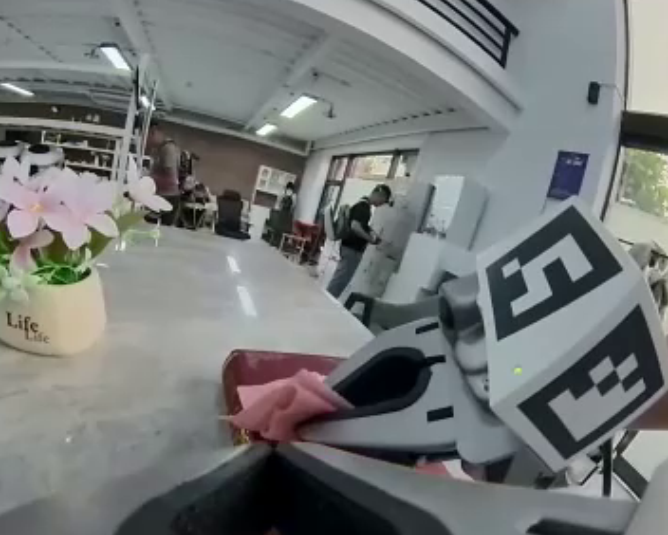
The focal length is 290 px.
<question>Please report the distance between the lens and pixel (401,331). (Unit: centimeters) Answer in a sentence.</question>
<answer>In this image, the depth of pixel (401,331) is roughly 19.4cm.</answer>
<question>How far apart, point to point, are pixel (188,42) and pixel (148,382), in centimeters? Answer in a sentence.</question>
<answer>The distance separating pixel (188,42) and pixel (148,382) is roughly 413.2cm.</answer>
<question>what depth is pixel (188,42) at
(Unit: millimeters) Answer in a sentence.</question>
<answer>Pixel (188,42) is at a depth of 2776mm.</answer>
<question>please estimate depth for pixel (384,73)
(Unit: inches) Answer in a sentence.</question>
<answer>In camera coordinates, pixel (384,73) has a depth of 118.8in.</answer>
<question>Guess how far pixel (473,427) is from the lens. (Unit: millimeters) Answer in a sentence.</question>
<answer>Looking through the camera, pixel (473,427) is about 111mm away.</answer>
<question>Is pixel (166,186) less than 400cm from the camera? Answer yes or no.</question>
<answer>yes</answer>
